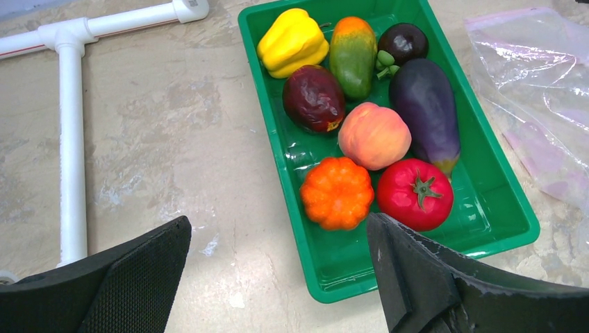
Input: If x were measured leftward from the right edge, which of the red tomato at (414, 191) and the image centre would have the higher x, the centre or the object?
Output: the centre
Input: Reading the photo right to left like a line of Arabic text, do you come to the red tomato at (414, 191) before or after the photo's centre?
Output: before
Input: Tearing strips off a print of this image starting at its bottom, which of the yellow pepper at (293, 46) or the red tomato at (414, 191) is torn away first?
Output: the red tomato
